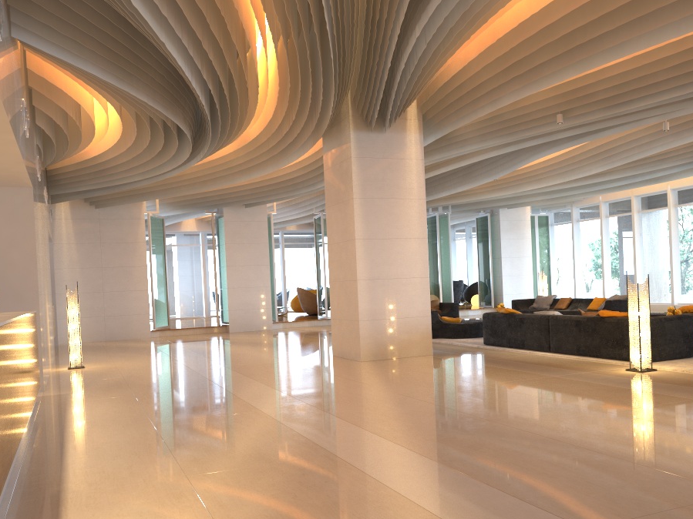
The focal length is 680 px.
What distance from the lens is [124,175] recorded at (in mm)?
14172

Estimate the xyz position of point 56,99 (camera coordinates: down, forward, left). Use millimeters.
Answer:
(-2170, 9642, 3943)

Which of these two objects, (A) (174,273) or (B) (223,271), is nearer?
(B) (223,271)

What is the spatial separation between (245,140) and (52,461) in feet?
29.2

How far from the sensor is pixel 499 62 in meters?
8.56

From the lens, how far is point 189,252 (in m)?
26.6

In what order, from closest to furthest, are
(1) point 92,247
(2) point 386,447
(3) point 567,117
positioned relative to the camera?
(2) point 386,447 → (3) point 567,117 → (1) point 92,247

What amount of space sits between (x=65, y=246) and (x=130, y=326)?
2625 millimetres

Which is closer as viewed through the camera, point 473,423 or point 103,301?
point 473,423

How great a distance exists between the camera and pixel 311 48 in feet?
33.9

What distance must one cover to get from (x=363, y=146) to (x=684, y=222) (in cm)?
1251

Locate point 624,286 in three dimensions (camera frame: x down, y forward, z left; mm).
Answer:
(830, 21091, -8737)

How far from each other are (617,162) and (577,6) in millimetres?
8649

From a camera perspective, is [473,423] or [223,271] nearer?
[473,423]

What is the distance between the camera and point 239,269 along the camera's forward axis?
63.9ft

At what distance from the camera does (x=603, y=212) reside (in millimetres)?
21720

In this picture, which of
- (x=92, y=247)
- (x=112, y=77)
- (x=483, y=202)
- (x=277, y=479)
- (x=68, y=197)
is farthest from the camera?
(x=483, y=202)

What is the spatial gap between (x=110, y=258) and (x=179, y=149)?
7090mm

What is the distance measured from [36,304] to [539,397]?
6292 millimetres

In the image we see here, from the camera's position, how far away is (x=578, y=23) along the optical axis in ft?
23.4

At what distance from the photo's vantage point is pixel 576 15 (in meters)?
7.15

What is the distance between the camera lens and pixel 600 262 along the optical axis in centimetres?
2210

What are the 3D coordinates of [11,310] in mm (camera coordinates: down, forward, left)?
(648, 8720, 4187)
